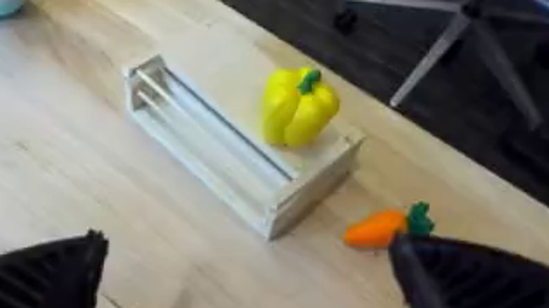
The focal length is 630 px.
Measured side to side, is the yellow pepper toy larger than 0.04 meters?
Yes.
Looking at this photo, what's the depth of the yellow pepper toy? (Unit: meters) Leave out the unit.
0.476
